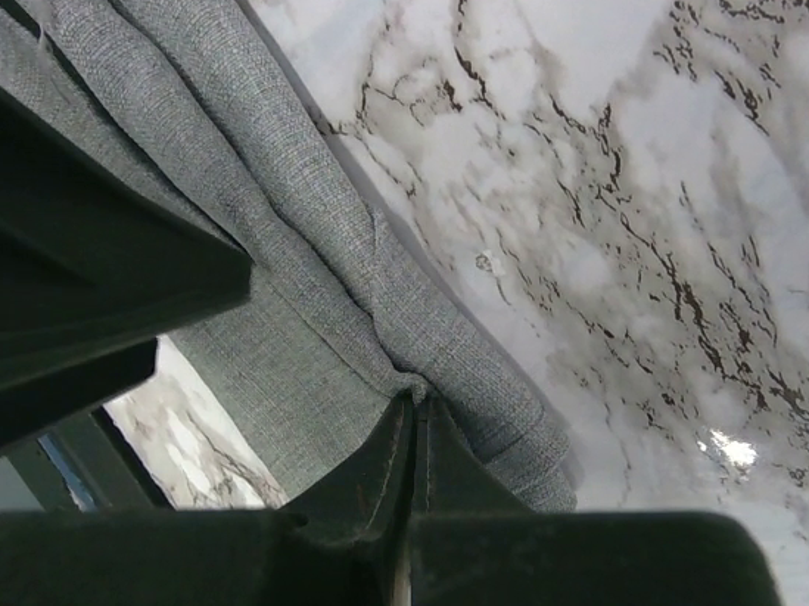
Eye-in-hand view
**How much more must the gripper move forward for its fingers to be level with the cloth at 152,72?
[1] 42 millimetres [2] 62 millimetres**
[2]

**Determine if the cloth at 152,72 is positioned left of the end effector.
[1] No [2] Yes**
[2]

